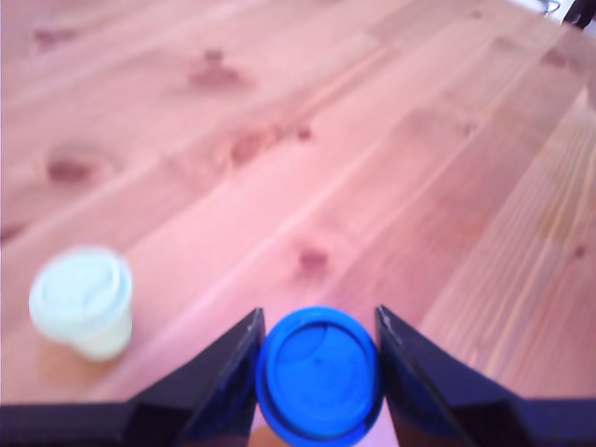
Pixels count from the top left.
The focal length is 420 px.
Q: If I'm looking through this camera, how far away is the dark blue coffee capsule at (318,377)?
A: Approx. 11.1 centimeters.
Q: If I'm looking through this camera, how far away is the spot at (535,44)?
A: Approx. 42.1 centimeters.
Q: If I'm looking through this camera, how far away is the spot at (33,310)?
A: Approx. 15.6 centimeters.
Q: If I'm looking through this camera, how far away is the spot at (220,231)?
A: Approx. 23.7 centimeters.
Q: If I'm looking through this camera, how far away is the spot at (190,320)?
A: Approx. 20.3 centimeters.
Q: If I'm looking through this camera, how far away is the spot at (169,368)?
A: Approx. 18.9 centimeters.
